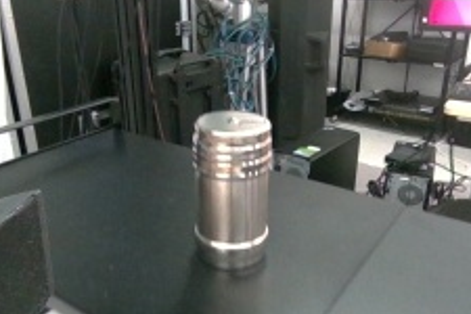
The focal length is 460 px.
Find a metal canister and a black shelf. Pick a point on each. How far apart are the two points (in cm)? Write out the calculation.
Metal canister: at (235, 189), depth ≈ 23.2 cm
Black shelf: at (130, 243), depth ≈ 27.8 cm
Difference across the image ≈ 7.2 cm
Depth difference = 27.8 - 23.2 = 4.6 cm
Straight-line distance = sqrt(difference across the image^2 + depth difference^2) = sqrt(7.2^2 + 4.6^2) = 8.5 cm
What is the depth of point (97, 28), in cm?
194.8
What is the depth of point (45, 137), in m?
1.95
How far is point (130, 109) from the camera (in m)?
1.45
